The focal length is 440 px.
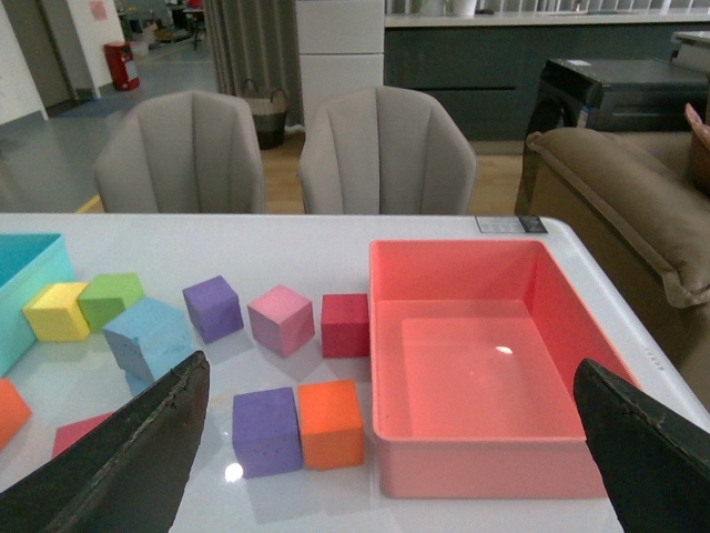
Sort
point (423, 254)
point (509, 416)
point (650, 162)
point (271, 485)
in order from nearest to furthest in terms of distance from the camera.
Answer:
point (271, 485)
point (509, 416)
point (423, 254)
point (650, 162)

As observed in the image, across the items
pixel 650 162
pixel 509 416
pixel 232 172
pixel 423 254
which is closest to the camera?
pixel 509 416

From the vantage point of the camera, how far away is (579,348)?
0.500 meters

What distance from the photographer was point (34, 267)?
0.605 m

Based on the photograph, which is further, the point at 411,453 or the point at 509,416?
the point at 509,416

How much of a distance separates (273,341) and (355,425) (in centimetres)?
20.0

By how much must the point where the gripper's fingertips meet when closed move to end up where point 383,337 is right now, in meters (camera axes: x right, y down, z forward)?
(0.030, 0.067, 0.509)

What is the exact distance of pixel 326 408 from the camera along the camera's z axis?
0.436 metres

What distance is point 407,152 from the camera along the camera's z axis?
3.603 ft

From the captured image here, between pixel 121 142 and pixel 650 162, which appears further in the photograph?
pixel 650 162

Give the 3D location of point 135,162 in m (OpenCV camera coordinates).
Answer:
(-0.580, -0.288, 1.159)

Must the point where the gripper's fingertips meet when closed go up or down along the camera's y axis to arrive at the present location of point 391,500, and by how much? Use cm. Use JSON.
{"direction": "down", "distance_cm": 19.7}

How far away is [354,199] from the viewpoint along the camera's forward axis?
3.669 feet

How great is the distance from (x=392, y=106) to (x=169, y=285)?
67.8 cm

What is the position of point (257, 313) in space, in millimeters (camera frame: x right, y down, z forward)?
(-126, 54, 571)

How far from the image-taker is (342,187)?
3.613 feet

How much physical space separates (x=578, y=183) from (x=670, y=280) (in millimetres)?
548

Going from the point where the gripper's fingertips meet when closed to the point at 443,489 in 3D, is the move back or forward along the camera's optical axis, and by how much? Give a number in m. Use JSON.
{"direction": "forward", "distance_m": 0.308}

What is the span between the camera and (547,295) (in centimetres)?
58.8

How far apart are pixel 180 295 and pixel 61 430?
0.305m

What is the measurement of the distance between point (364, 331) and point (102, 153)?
3.162 ft

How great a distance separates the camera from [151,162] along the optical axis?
1.175 meters

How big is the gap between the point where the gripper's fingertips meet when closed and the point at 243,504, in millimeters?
394

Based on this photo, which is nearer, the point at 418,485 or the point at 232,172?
the point at 418,485

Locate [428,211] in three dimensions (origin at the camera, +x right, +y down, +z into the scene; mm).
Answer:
(191, -157, 1156)

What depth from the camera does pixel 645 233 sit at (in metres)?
1.039
